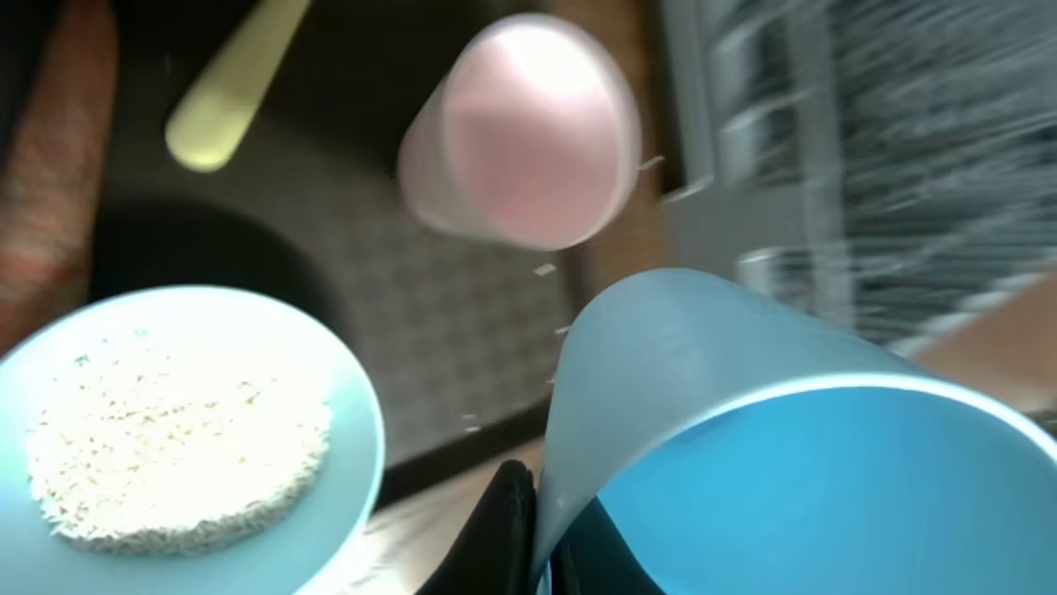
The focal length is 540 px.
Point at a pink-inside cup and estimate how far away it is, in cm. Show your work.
Position in the image: (522, 141)
Endpoints: (442, 83), (618, 209)
Size in the image = √((618 − 442)² + (209 − 83)²) = 216 px
Physical size ≈ 7.5 cm
Distance from the camera = focal length × physical size ÷ size in the image = 540 × 7.5 ÷ 216 = 18.8 cm
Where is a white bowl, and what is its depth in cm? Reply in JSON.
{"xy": [294, 559], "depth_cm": 20.1}
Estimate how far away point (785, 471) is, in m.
0.130
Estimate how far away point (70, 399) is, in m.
0.173
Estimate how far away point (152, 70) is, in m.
0.195
